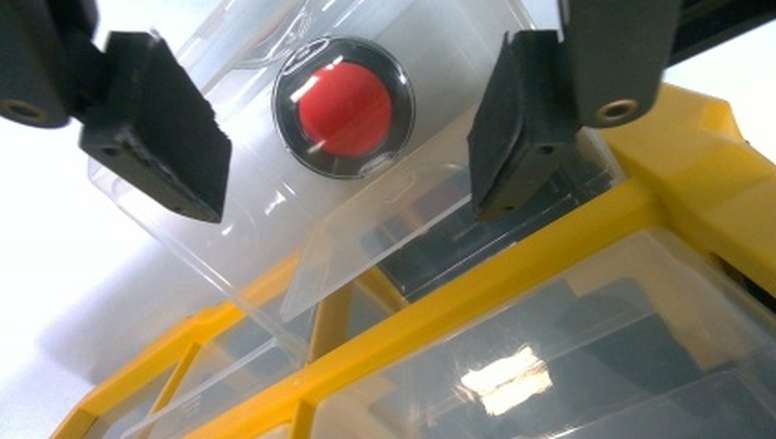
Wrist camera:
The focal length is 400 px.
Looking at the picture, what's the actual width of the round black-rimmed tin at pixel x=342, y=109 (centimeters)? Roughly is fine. 6 cm.
